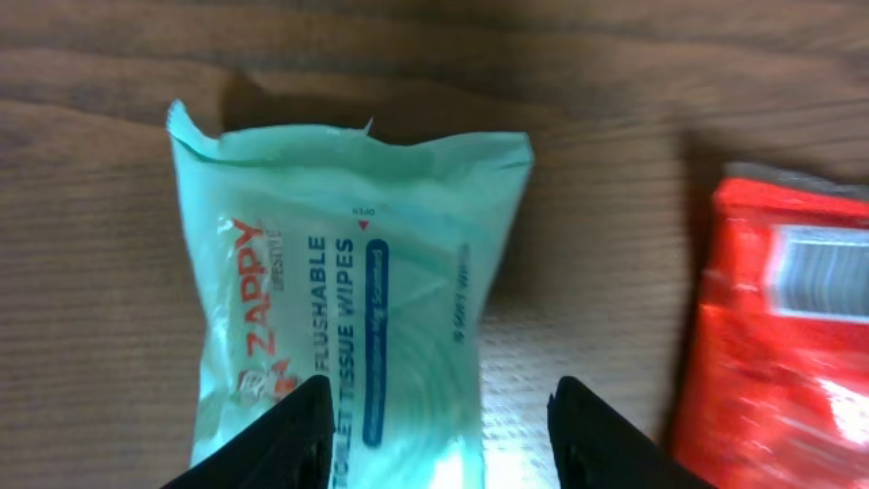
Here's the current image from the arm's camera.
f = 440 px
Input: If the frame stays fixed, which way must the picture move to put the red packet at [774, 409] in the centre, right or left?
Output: left
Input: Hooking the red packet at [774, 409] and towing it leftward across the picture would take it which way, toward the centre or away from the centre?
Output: toward the centre
